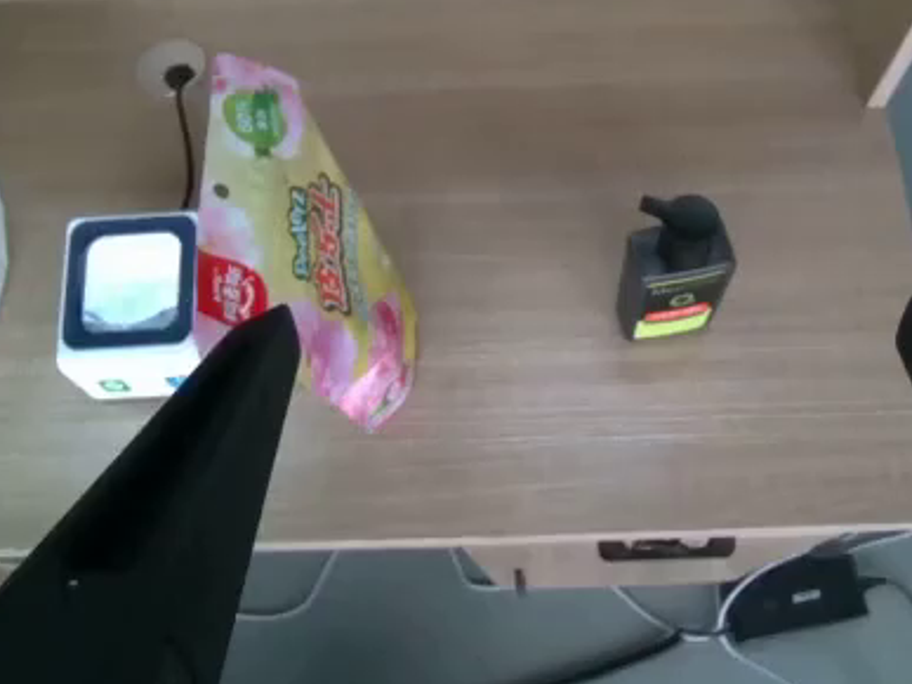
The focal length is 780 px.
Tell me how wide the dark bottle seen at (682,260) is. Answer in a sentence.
I'd say 0.065 m.
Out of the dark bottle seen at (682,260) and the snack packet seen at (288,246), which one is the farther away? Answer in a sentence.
The dark bottle is farther.
